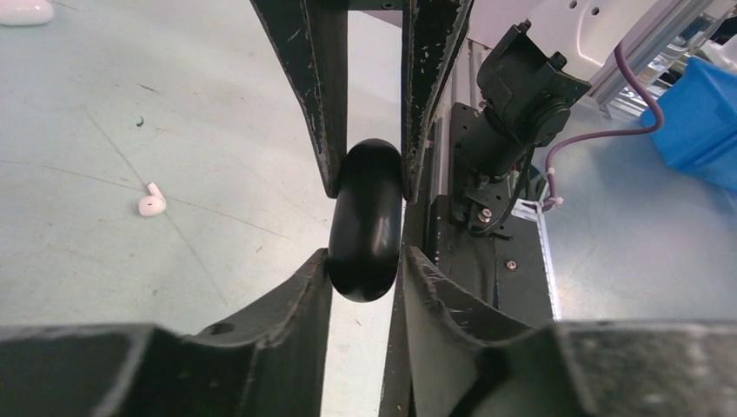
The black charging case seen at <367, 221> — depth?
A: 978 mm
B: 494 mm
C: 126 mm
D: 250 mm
C
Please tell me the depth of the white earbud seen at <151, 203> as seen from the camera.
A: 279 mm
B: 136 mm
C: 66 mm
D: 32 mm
A
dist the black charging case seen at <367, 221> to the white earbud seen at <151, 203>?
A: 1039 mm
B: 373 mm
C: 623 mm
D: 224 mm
D
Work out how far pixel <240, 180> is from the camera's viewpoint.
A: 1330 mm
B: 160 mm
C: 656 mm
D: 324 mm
D
